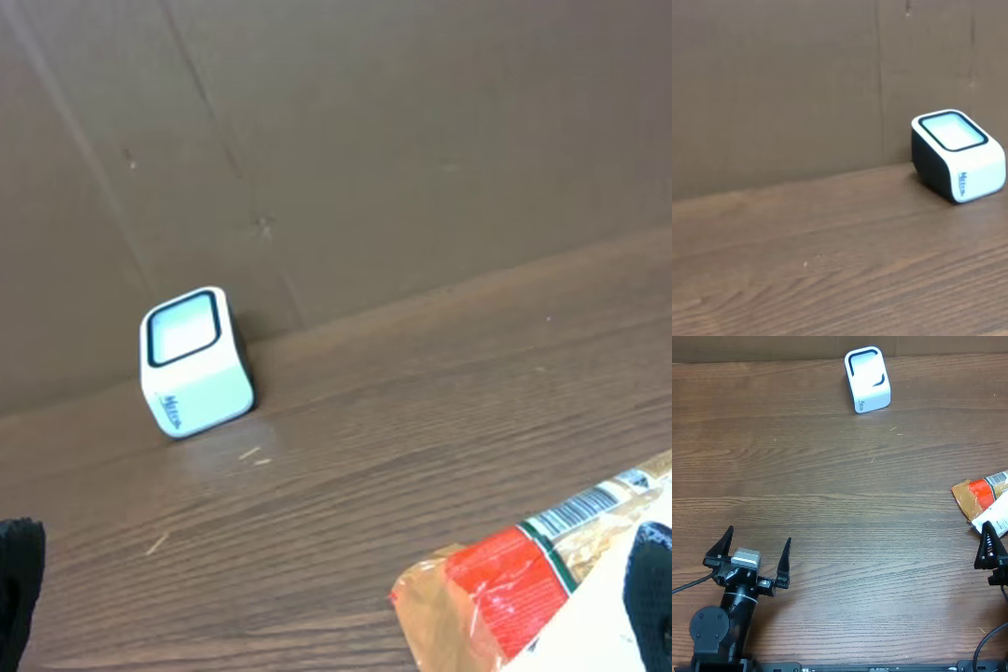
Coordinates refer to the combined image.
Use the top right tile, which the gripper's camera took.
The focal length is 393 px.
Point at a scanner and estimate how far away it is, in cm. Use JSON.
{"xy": [959, 153], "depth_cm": 49.8}
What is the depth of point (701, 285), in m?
0.41
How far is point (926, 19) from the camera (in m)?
0.56
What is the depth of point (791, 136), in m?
0.61
